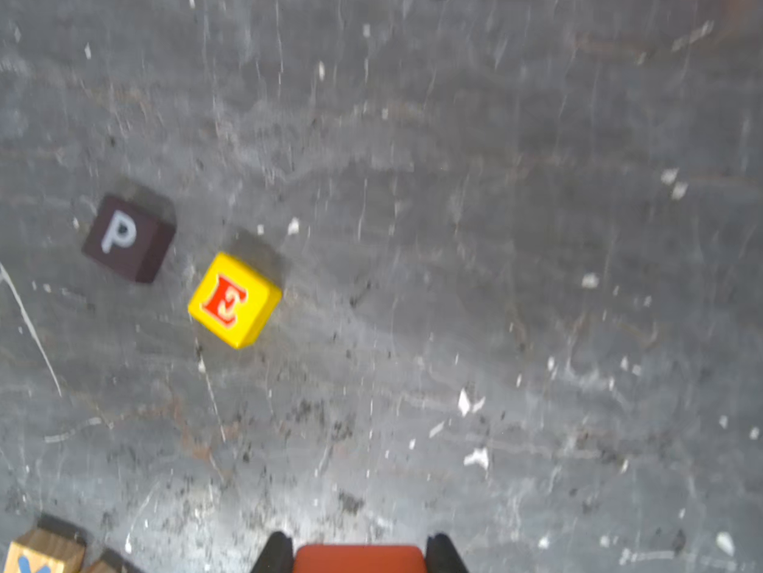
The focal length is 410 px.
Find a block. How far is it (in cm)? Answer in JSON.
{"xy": [235, 298], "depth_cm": 17.7}
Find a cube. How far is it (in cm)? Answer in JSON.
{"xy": [44, 557], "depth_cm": 19.4}
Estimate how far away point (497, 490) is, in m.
0.188
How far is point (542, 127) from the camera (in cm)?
18.3
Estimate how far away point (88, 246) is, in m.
0.187
